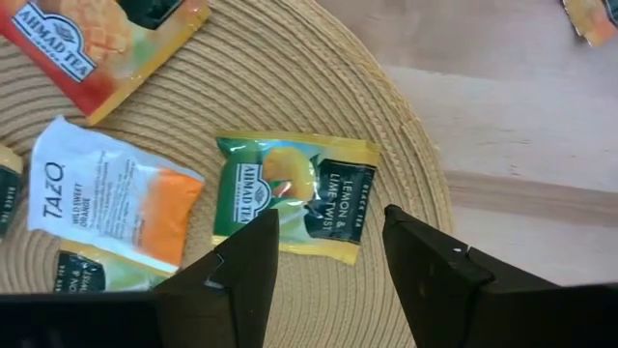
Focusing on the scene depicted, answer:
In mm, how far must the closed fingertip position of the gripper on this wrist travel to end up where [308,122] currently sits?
58

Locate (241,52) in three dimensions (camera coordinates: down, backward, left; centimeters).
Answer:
(-5.3, -13.9, 2.9)

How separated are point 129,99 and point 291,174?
83 millimetres

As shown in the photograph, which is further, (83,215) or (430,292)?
(83,215)

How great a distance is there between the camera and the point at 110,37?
0.436 ft

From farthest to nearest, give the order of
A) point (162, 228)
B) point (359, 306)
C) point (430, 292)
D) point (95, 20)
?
point (359, 306) → point (162, 228) → point (95, 20) → point (430, 292)

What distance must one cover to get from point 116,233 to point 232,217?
0.204ft

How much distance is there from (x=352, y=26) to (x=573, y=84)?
0.103 m

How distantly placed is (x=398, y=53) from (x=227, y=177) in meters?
0.097

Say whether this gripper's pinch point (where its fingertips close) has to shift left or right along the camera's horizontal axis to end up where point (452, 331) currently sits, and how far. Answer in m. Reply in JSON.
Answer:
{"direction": "right", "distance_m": 0.020}

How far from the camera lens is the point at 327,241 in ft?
0.541

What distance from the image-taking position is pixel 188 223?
0.548 feet

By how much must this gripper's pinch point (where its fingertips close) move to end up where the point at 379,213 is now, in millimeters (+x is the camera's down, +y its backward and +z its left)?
(2, -53, -27)

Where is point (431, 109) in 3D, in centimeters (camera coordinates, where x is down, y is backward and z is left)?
(-2.9, -14.6, -5.7)

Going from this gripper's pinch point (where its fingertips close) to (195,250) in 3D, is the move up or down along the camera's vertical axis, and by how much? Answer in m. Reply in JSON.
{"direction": "down", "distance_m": 0.024}

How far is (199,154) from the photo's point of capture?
0.508 ft

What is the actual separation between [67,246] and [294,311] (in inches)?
5.18

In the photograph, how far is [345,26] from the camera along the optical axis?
135mm

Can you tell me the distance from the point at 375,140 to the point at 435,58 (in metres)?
0.044

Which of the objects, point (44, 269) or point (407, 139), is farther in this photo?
point (44, 269)

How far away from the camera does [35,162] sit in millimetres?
153

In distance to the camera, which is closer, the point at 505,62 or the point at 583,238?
the point at 505,62

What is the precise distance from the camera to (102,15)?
0.130 metres

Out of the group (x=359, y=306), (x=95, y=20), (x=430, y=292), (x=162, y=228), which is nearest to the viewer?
(x=430, y=292)

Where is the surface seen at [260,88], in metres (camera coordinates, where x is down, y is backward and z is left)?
(-0.038, -0.143, 0.022)

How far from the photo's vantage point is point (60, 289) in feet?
0.587

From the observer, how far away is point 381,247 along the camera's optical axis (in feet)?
0.553
